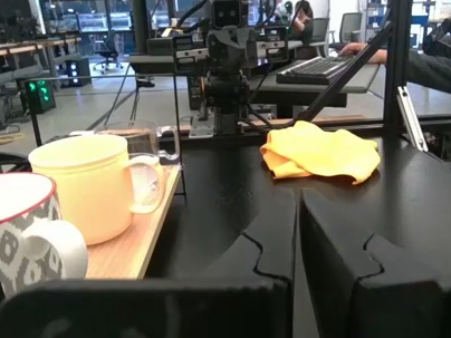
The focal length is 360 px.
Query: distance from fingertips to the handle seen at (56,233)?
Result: 15.6 centimetres
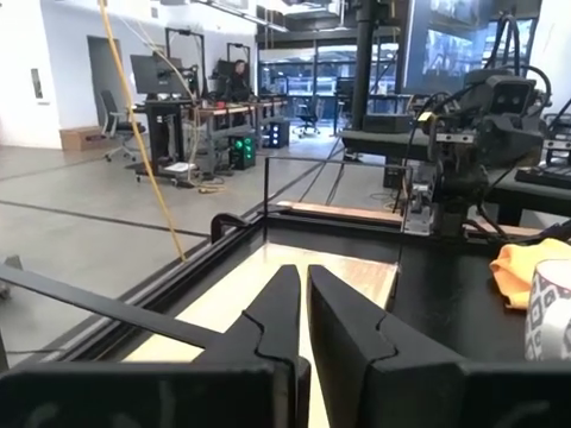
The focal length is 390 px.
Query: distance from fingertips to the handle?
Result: 33.7 centimetres
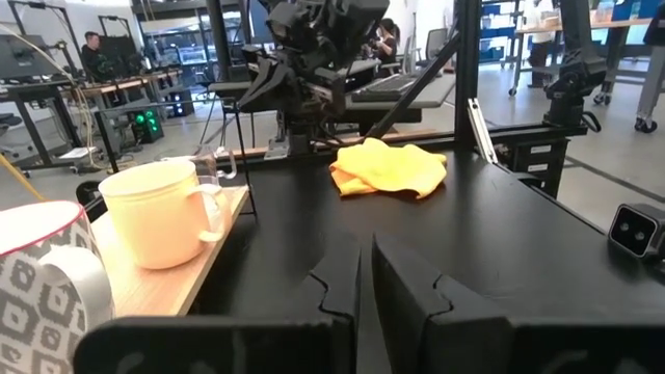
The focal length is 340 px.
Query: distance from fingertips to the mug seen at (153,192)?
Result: 24.7 centimetres
